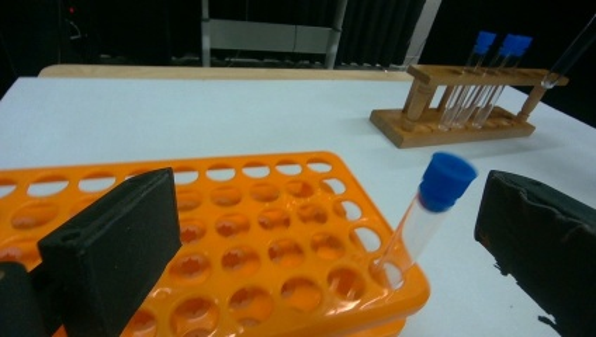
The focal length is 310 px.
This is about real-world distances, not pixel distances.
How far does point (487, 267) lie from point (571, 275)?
0.197 meters

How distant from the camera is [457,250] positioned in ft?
0.779

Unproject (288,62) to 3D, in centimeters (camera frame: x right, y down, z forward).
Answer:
(-7.0, -81.1, 231.2)

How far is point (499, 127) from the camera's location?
41.0cm

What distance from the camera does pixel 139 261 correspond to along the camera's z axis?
6.9cm

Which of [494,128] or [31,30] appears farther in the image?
[31,30]

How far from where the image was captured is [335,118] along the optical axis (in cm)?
38.4

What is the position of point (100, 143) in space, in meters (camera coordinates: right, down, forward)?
(-0.176, -0.023, 0.271)

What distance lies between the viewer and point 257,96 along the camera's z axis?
0.400 metres

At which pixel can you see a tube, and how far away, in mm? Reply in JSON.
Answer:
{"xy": [422, 216], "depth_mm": 123}

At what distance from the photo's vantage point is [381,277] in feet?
0.470

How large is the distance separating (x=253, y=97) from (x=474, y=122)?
291 mm

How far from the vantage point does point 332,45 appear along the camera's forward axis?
1828 mm

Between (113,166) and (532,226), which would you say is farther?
(113,166)

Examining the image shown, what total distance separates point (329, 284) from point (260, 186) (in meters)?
0.074

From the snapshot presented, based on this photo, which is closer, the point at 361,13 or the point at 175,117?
the point at 175,117

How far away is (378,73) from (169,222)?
23.96 inches

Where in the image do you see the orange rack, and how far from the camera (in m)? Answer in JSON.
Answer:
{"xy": [232, 232], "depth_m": 0.160}

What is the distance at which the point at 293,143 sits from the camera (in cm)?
32.1
